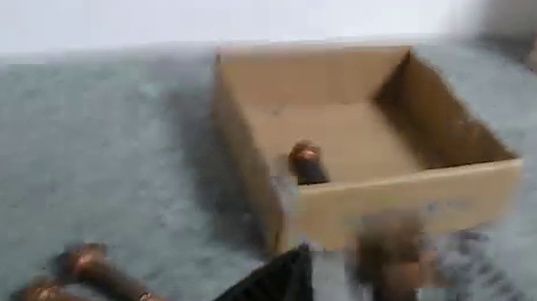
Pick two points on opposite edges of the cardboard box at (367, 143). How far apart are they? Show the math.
Real span ≈ 16.2 cm
Endpoints: (231, 151), (495, 137)
Apparent span = √((495 - 231)² + (151 - 137)²) = 264 px
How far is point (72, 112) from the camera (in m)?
0.31
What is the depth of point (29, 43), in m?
0.41
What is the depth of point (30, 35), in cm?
40.7
